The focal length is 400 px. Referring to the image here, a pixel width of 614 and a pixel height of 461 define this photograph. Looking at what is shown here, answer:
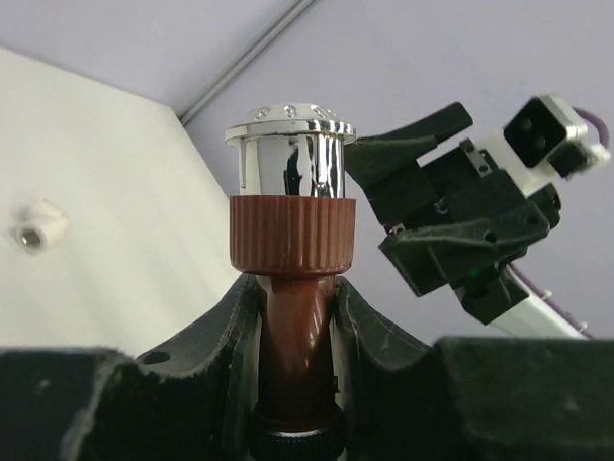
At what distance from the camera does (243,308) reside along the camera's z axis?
10.5cm

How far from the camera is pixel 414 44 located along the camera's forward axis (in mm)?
821

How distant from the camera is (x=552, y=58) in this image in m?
0.730

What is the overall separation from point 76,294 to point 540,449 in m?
0.515

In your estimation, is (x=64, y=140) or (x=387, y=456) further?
(x=64, y=140)

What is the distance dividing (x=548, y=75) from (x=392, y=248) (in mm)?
706

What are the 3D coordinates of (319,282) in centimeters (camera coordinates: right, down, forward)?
(0.3, 1.4, 10.4)

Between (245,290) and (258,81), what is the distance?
921 millimetres

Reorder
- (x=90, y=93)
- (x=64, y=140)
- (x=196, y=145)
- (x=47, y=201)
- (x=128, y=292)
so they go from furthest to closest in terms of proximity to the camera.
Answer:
(x=196, y=145)
(x=90, y=93)
(x=64, y=140)
(x=128, y=292)
(x=47, y=201)

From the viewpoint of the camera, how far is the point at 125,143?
0.719m

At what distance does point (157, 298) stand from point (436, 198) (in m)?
0.414

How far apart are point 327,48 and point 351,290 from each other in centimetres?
88.1

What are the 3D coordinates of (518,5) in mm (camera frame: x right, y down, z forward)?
(401, -427, 749)

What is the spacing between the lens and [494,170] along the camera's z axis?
295mm

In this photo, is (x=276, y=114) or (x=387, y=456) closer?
(x=387, y=456)

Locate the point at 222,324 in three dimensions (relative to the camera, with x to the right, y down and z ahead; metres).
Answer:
(-0.020, 0.022, 0.093)

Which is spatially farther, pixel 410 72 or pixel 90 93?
pixel 410 72

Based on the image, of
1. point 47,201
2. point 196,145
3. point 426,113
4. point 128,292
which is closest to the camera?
point 47,201

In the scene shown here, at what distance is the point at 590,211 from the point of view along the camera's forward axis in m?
0.717

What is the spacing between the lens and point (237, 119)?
978 mm

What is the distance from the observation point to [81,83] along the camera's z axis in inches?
28.09

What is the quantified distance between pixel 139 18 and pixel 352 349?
80.0 cm

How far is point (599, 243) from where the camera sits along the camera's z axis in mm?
714
